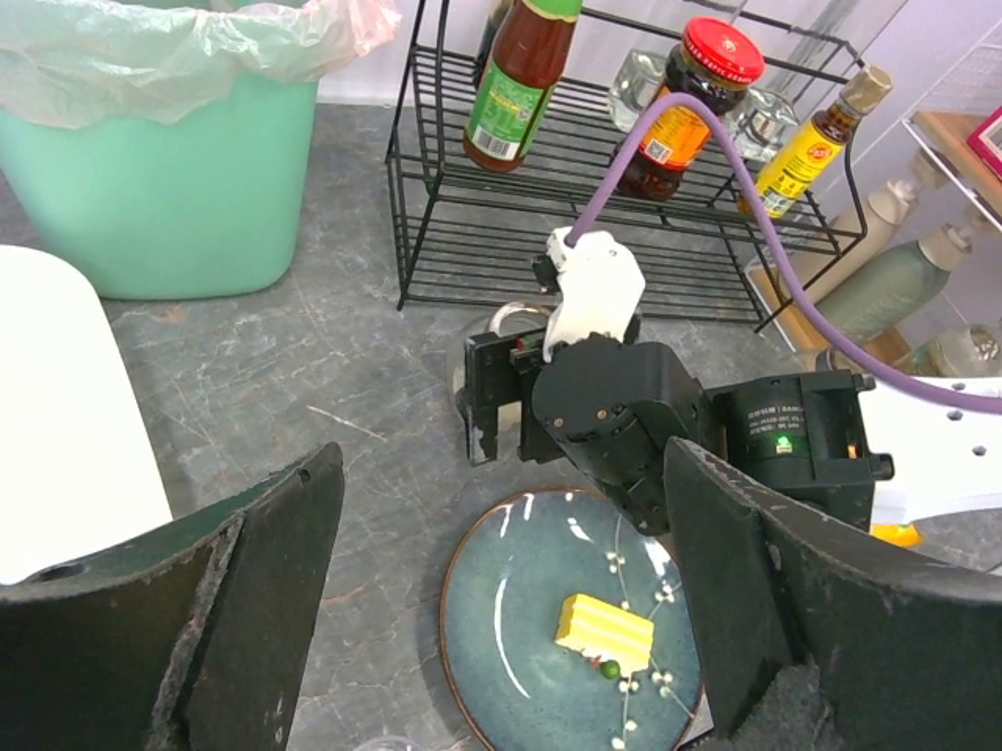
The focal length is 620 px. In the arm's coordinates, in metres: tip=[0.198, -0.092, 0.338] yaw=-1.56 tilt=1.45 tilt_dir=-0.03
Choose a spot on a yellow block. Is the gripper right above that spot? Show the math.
Yellow block: pixel (600, 629)
Where the gripper would land: (357, 659)
Offset right in the picture ~ 0.168 m
Offset up in the picture ~ 0.021 m
Picture right, in the arm's axes = (cos(yaw), sin(yaw)) = (cos(-1.56), sin(-1.56)) = (0.011, -1.000)
Picture up, in the arm's axes = (-sin(yaw), cos(yaw)) = (1.000, 0.011)
Move = offset right * picture right + offset up * picture up = 0.168 * (0.011, -1.000) + 0.021 * (1.000, 0.011) = (0.023, -0.168) m
New position = tip + move = (0.198, -0.092) + (0.023, -0.168) = (0.221, -0.260) m
Length of the move = sqrt(0.023**2 + (-0.168)**2) = 0.170 m
Lined up (within 0.02 m)? 0.170 >= 0.02, so no
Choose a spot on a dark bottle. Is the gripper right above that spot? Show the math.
Dark bottle: pixel (529, 50)
Where the gripper would land: (357, 659)
Offset right in the picture ~ 0.046 m
Offset up in the picture ~ 0.341 m
Picture right, in the arm's axes = (cos(yaw), sin(yaw)) = (cos(-1.56), sin(-1.56)) = (0.011, -1.000)
Picture up, in the arm's axes = (-sin(yaw), cos(yaw)) = (1.000, 0.011)
Move = offset right * picture right + offset up * picture up = 0.046 * (0.011, -1.000) + 0.341 * (1.000, 0.011) = (0.342, -0.042) m
New position = tip + move = (0.198, -0.092) + (0.342, -0.042) = (0.540, -0.134) m
Length of the move = sqrt(0.342**2 + (-0.042)**2) = 0.345 m
Lined up (within 0.02 m)? 0.345 >= 0.02, so no
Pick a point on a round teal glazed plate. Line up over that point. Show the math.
Round teal glazed plate: pixel (548, 546)
Where the gripper would land: (357, 659)
Offset right in the picture ~ 0.140 m
Offset up in the picture ~ 0.086 m
Picture right, in the arm's axes = (cos(yaw), sin(yaw)) = (cos(-1.56), sin(-1.56)) = (0.011, -1.000)
Picture up, in the arm's axes = (-sin(yaw), cos(yaw)) = (1.000, 0.011)
Move = offset right * picture right + offset up * picture up = 0.140 * (0.011, -1.000) + 0.086 * (1.000, 0.011) = (0.088, -0.139) m
New position = tip + move = (0.198, -0.092) + (0.088, -0.139) = (0.286, -0.231) m
Length of the move = sqrt(0.088**2 + (-0.139)**2) = 0.165 m
Already lined up (within 0.02 m)? 0.165 >= 0.02, so no
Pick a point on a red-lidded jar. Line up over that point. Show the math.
Red-lidded jar: pixel (714, 63)
Where the gripper would land: (357, 659)
Offset right in the picture ~ 0.175 m
Offset up in the picture ~ 0.352 m
Picture right, in the arm's axes = (cos(yaw), sin(yaw)) = (cos(-1.56), sin(-1.56)) = (0.011, -1.000)
Picture up, in the arm's axes = (-sin(yaw), cos(yaw)) = (1.000, 0.011)
Move = offset right * picture right + offset up * picture up = 0.175 * (0.011, -1.000) + 0.352 * (1.000, 0.011) = (0.354, -0.171) m
New position = tip + move = (0.198, -0.092) + (0.354, -0.171) = (0.552, -0.263) m
Length of the move = sqrt(0.354**2 + (-0.171)**2) = 0.393 m
Already lined up (within 0.02 m)? 0.393 >= 0.02, so no
